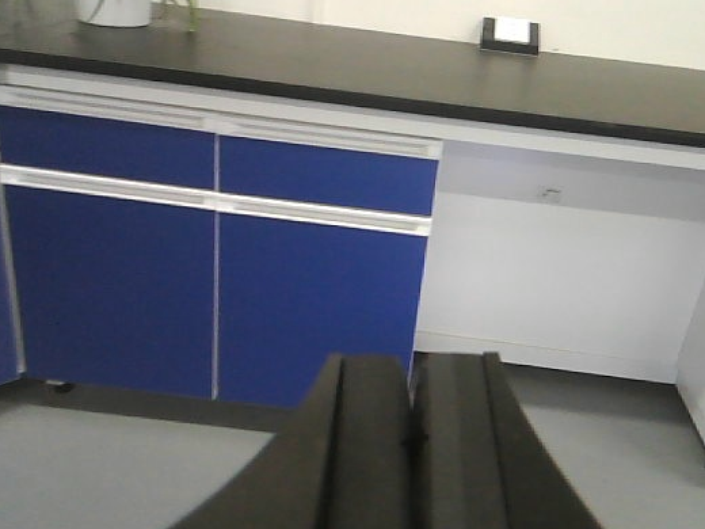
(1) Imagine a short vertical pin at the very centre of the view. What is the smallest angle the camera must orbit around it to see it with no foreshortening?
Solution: around 29 deg
